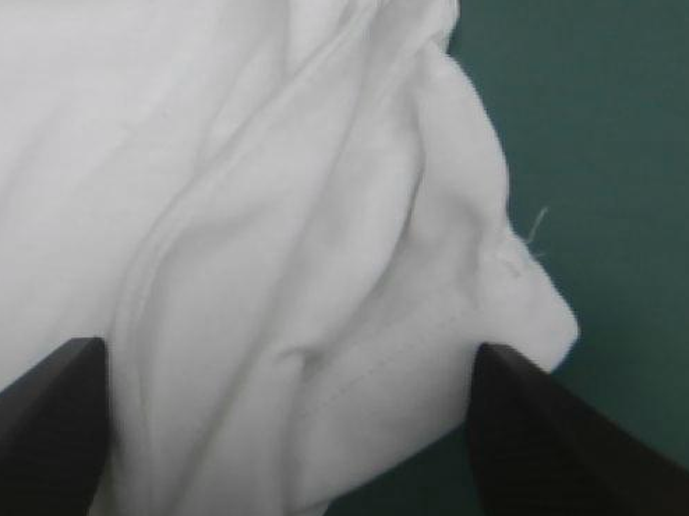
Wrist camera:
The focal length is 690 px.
### What move in the plane normal to the approach direction makes the tool tip face the T-shirt near (188, 135) head-on?
You'd go 0.022 metres to the left and 0.034 metres up.

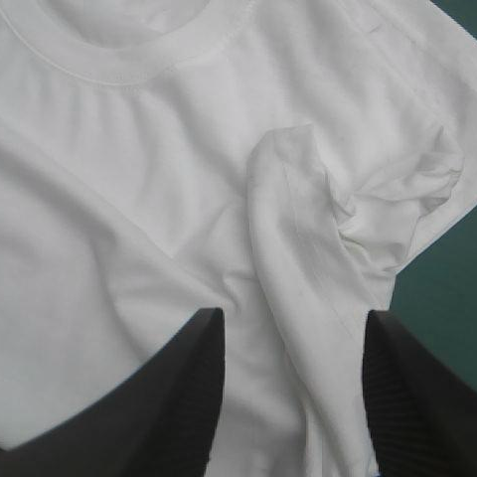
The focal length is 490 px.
### What move in the plane normal to the approach direction makes the tool tip face the T-shirt near (251, 158) head-on?
You'd go 0.022 metres to the left and 0.007 metres up.

